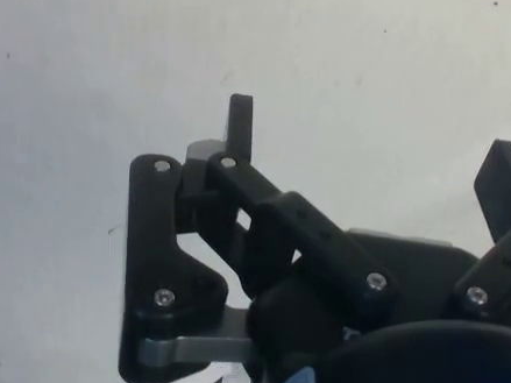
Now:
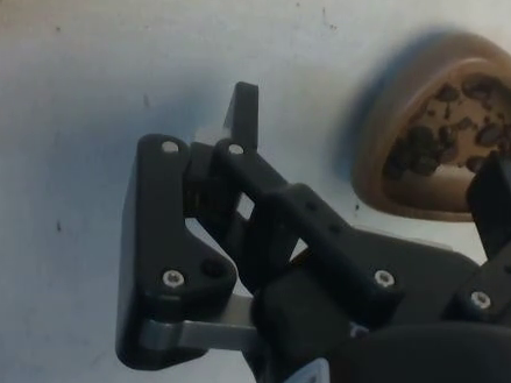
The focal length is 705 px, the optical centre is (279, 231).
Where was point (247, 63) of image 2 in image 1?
out of view
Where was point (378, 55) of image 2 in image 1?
out of view
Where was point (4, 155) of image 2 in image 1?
out of view
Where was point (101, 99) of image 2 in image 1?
out of view
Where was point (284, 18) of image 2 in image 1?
out of view
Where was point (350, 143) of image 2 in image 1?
out of view
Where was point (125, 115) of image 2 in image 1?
out of view
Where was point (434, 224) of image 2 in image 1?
out of view
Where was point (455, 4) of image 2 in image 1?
out of view
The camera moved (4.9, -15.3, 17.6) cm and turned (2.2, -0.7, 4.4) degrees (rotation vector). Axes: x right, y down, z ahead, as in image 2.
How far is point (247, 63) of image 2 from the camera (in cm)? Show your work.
In image 1: out of view, so can't triangulate
Depth ≈ 26.2 cm
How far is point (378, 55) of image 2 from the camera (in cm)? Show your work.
In image 1: out of view, so can't triangulate
Depth ≈ 26.7 cm
